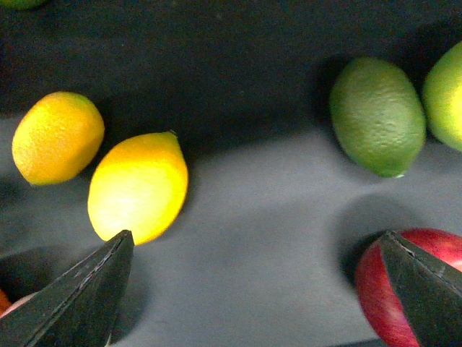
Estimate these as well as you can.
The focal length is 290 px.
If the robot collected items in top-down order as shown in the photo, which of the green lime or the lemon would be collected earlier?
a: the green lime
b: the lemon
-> a
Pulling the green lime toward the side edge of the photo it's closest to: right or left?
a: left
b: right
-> b
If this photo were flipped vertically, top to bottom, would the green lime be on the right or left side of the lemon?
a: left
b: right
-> b
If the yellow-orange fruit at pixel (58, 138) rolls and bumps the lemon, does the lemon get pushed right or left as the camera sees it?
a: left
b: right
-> b
